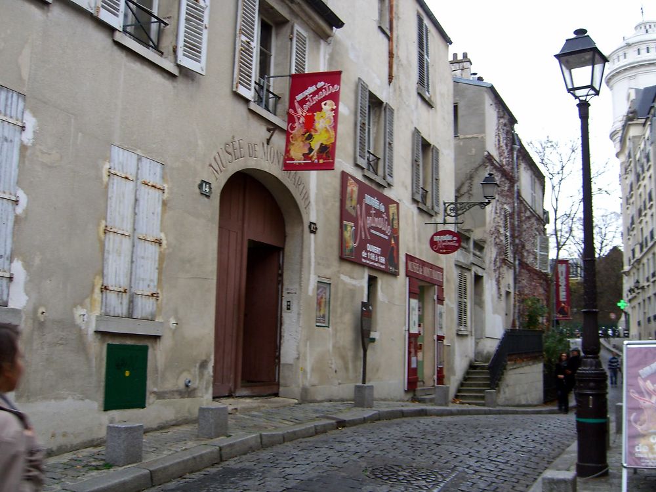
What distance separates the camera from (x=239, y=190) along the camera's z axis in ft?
37.1

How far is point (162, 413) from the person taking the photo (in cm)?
862

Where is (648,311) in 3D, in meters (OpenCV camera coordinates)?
(21.26, 4.33, 45.81)

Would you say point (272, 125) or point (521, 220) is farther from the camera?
point (521, 220)

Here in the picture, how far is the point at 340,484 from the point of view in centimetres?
631

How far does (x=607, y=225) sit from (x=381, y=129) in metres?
34.0

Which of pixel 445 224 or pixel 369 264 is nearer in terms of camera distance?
pixel 369 264

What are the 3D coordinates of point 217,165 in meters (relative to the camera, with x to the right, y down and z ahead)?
(-1.58, -1.15, 9.89)

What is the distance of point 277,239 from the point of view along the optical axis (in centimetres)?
1218

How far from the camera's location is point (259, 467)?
23.0 ft

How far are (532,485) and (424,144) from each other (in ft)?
43.5

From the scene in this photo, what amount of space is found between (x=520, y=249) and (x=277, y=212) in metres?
18.7

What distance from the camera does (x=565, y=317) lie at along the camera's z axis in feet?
107

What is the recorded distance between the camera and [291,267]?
1223cm

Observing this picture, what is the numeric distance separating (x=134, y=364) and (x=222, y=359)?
2655mm

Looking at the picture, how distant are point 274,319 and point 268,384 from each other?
113 centimetres

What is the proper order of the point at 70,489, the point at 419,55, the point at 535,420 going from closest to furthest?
the point at 70,489 → the point at 535,420 → the point at 419,55

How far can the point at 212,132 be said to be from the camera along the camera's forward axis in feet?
32.2

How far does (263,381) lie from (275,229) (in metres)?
2.66

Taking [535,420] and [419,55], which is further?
[419,55]

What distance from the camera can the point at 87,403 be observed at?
7.51 m

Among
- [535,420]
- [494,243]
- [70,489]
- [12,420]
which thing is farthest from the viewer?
[494,243]

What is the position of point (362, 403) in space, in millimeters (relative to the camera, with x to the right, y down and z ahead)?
(584, 2674, 11703)
